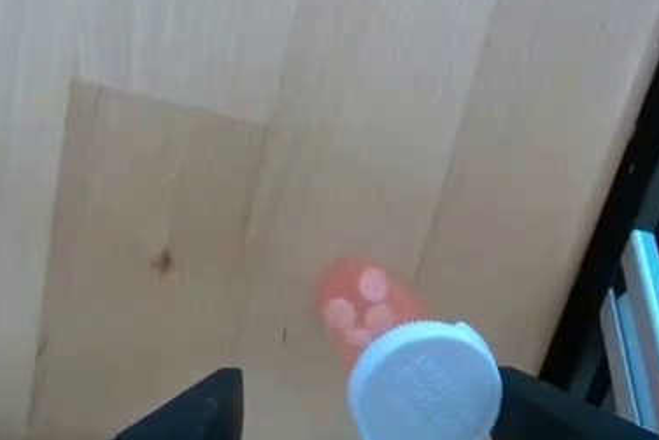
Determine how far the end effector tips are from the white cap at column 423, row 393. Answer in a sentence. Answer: The gap between the jaw tips and the white cap at column 423, row 393 is about 21 mm.
